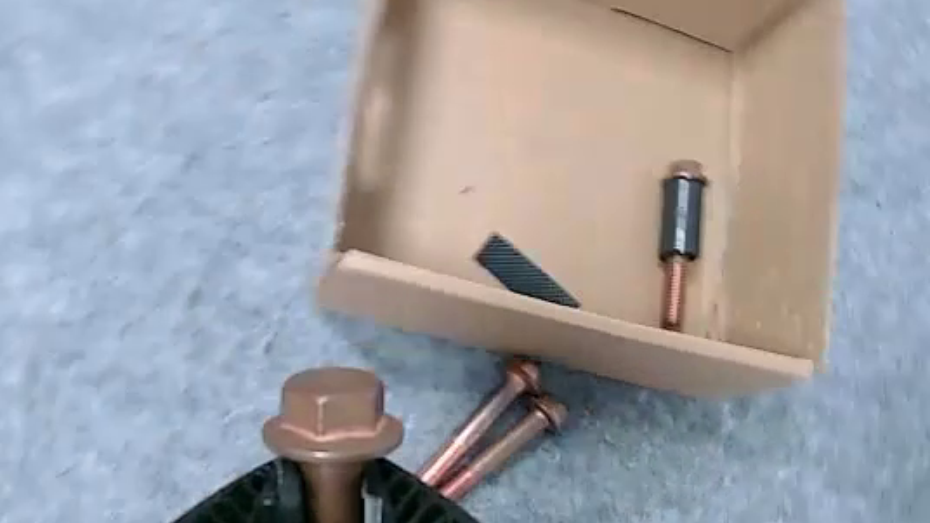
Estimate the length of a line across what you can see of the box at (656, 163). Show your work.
Actual span ≈ 19.0 cm
Opposite edges: (349, 144), (838, 175)
Span in the image = √((838 - 349)² + (175 - 144)²) = 490 px
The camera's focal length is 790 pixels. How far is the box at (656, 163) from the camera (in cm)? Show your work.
Distance from the camera = focal length · actual span / span in the image = 790 · 19.0 / 490 = 30.6 cm
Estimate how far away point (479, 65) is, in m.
0.36
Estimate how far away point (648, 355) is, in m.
0.29
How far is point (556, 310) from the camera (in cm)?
27.4
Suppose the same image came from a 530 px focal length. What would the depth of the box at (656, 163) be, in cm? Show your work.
Distance from the camera = focal length · actual span / span in the image = 530 · 19.0 / 490 = 20.6 cm
